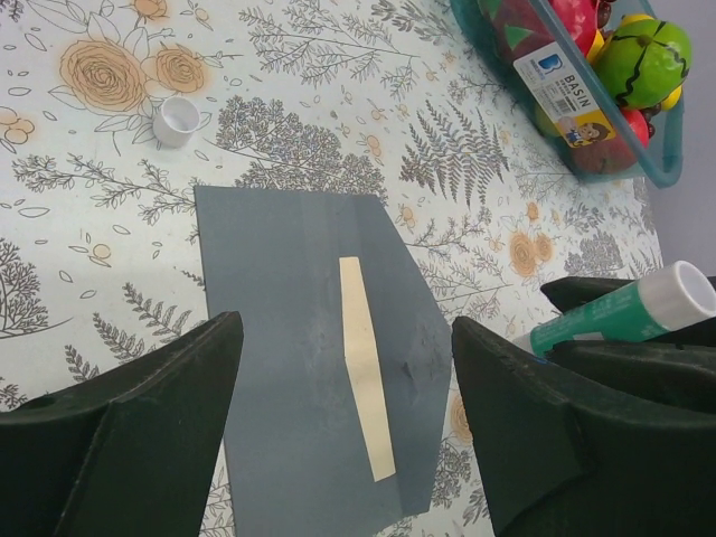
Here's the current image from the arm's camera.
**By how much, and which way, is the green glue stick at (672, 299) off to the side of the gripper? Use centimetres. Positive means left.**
-10.0

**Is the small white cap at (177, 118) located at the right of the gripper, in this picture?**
no

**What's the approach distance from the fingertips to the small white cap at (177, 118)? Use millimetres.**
124

